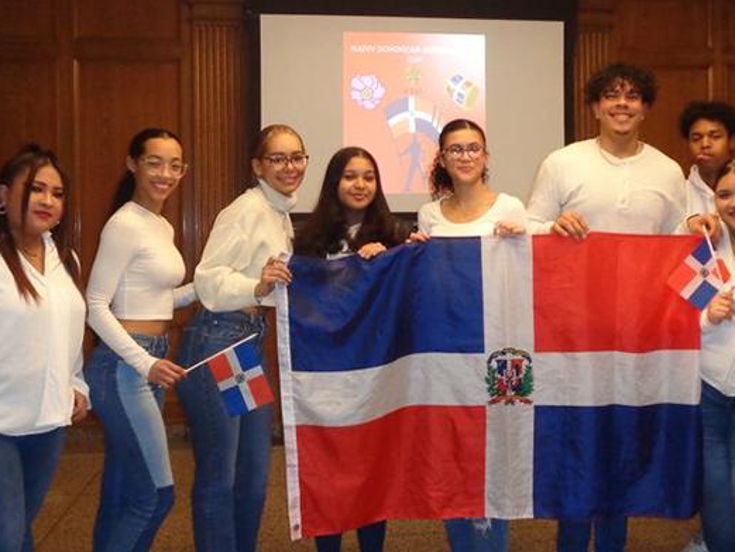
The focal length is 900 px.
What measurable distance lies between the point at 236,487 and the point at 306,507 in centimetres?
24

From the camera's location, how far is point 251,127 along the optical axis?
5730 millimetres

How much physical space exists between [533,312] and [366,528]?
85 centimetres

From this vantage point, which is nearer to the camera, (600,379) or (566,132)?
(600,379)

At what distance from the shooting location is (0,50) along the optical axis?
18.6 feet

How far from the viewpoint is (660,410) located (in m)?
2.71

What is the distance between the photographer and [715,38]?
590 cm

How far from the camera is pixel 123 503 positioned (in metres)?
2.50

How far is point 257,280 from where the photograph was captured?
2668 mm

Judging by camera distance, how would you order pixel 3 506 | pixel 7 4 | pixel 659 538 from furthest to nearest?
pixel 7 4 > pixel 659 538 > pixel 3 506

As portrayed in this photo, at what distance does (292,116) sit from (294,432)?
3302 millimetres

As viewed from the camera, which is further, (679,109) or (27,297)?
(679,109)

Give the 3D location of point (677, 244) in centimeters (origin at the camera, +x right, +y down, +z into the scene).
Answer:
(96, -10, 274)

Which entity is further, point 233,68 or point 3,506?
point 233,68

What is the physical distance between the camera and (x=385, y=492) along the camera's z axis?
274cm

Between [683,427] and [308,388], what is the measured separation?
44.9 inches

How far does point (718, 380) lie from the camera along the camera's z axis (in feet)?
8.23

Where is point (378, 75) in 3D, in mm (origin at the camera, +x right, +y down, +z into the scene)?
(74, -1267, 5707)

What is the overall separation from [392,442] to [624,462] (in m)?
0.71

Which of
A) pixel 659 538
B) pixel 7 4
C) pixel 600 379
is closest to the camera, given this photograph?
pixel 600 379

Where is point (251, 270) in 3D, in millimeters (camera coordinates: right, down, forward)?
(-340, -17, 2704)

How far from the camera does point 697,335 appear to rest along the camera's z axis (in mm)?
2667

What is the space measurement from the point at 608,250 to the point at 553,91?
129 inches
